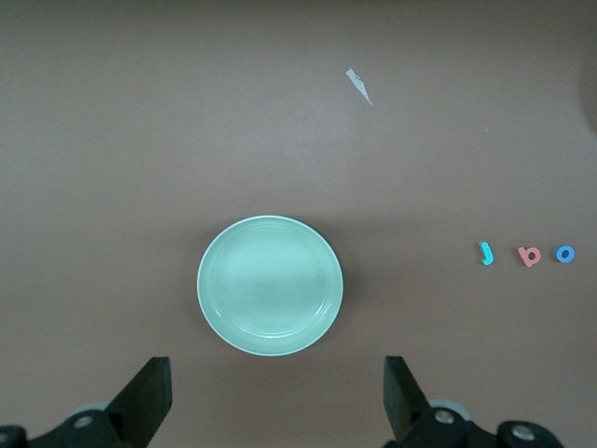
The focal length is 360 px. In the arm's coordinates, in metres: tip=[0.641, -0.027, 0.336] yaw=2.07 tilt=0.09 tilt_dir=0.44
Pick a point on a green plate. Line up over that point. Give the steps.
Green plate: at (270, 287)
Where the gripper would land: (295, 231)
Error right in the image: about -0.036 m
Error up in the image: about -0.081 m
Image right, in the arm's axes = (cos(yaw), sin(yaw)) = (cos(2.07), sin(2.07)) = (-0.479, 0.878)
Image up, in the arm's axes = (-sin(yaw), cos(yaw)) = (-0.878, -0.479)
Move = error right * image right + error up * image up = -0.036 * (-0.479, 0.878) + (-0.081) * (-0.878, -0.479) = (0.088, 0.007) m
Goal = tip + move = (0.641, -0.027) + (0.088, 0.007) = (0.729, -0.020) m
Length of the move = sqrt(0.088^2 + 0.007^2) = 0.088 m
Lined up already (within 0.02 m)? 0.088 >= 0.02, so no
